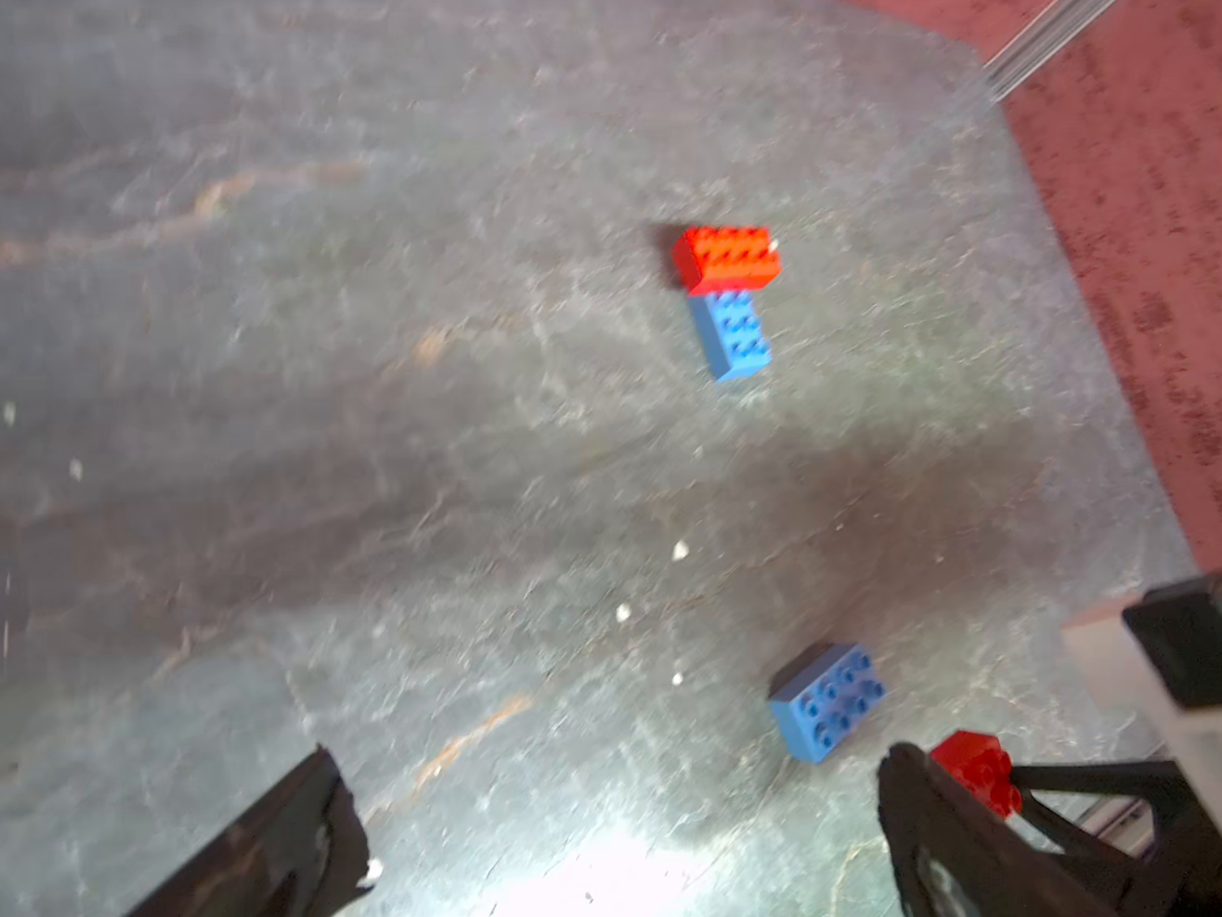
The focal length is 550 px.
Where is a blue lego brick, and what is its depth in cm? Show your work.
Position in the image: (826, 700)
Edges: (784, 739), (870, 663)
Size in pixels = sqrt((870 - 784)^2 + (739 - 663)^2) = 115 px
Actual size: about 6.4 cm
Depth = focal length * actual size / size in pixels = 550 * 6.4 / 115 = 30.6 cm
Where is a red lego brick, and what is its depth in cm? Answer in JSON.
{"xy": [724, 257], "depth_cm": 33.2}
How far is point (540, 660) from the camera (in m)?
0.26
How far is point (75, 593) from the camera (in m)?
0.20
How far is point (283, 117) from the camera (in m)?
0.28
